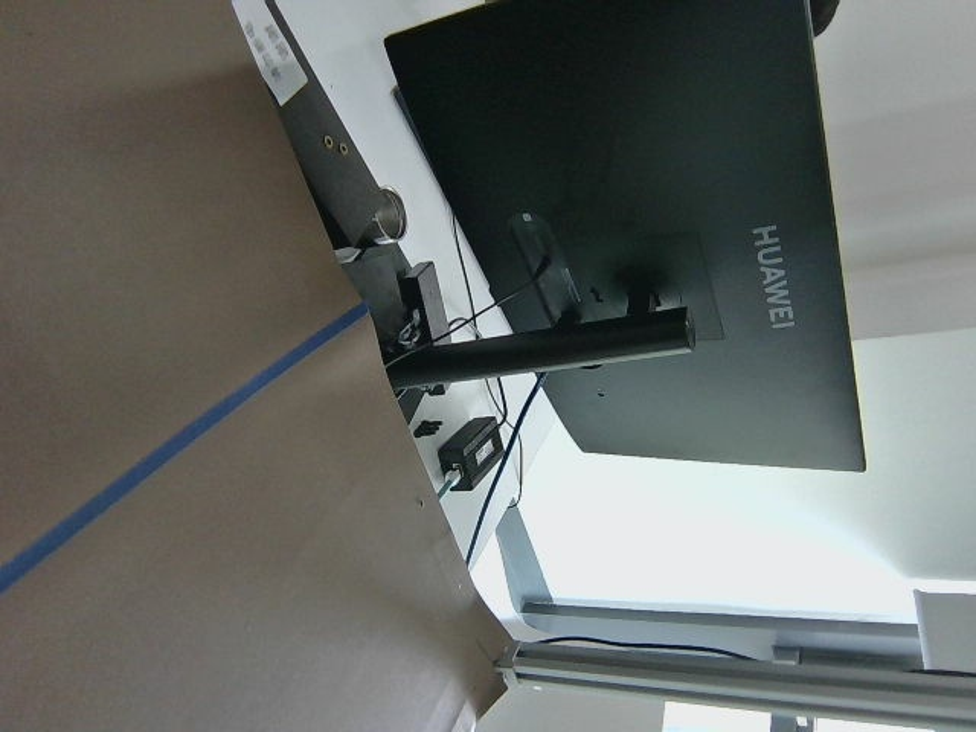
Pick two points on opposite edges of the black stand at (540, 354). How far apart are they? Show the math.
Real size ≈ 3.7 cm
Endpoints: (538, 330), (543, 372)
Apparent size = √((543 - 538)² + (372 - 330)²) = 42 px
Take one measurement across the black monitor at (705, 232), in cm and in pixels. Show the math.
Real size ≈ 31.3 cm
Endpoints: (477, 261), (833, 217)
Apparent size = √((833 - 477)² + (261 - 217)²) = 359 px
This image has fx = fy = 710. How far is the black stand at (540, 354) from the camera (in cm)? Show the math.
Distance = focal length × real size / apparent size = 710 × 3.7 / 42 = 62.5 cm
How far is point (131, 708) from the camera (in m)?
0.369
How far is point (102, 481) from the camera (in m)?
0.368
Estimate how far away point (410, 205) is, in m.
0.838
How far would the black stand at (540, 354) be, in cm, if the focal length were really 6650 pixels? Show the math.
Distance = focal length × real size / apparent size = 6650 × 3.7 / 42 = 585.8 cm
